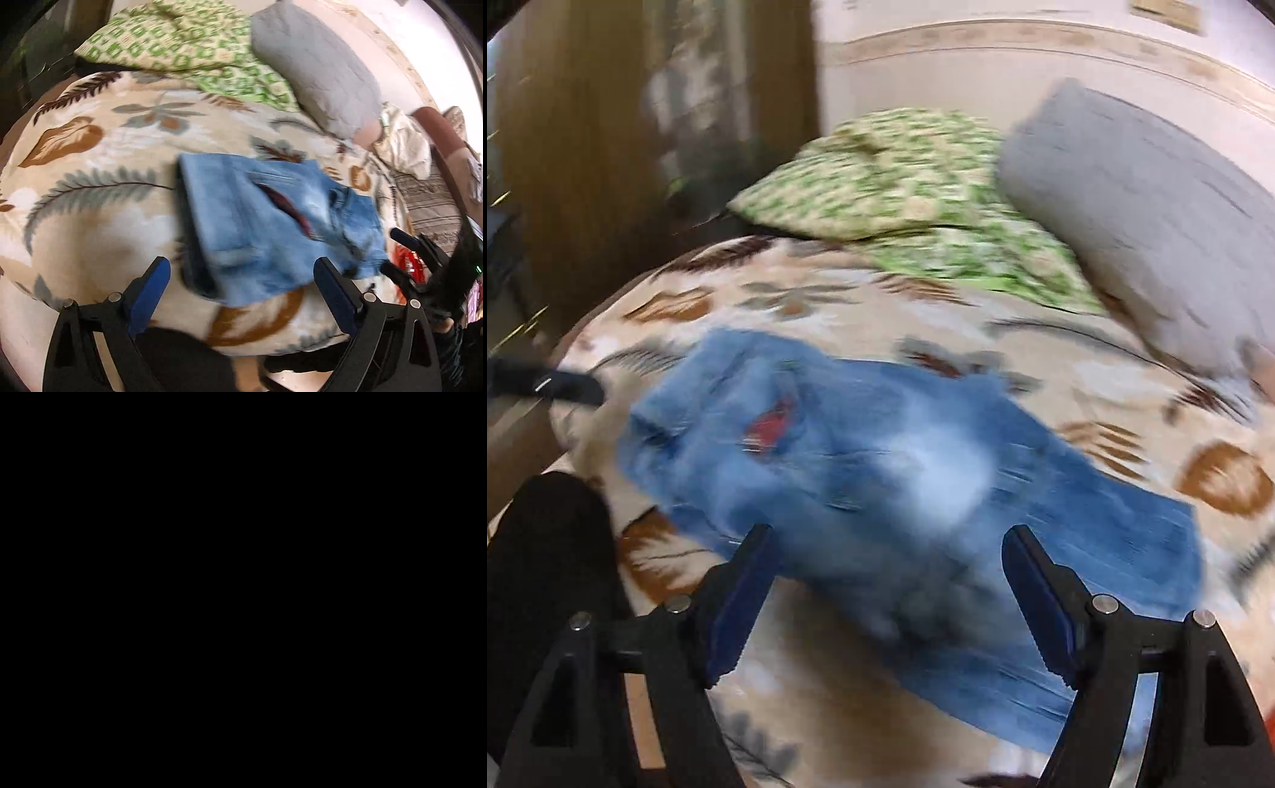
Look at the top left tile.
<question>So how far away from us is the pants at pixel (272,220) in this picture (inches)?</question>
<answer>7.7 in</answer>
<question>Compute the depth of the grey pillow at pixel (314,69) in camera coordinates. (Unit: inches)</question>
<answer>16.4 in</answer>
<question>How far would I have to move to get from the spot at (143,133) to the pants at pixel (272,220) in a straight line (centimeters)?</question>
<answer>23.8 cm</answer>
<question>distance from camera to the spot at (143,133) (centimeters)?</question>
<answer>25.3 cm</answer>
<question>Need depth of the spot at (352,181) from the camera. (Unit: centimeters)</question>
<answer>46.2 cm</answer>
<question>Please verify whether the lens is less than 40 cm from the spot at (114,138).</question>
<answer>yes</answer>
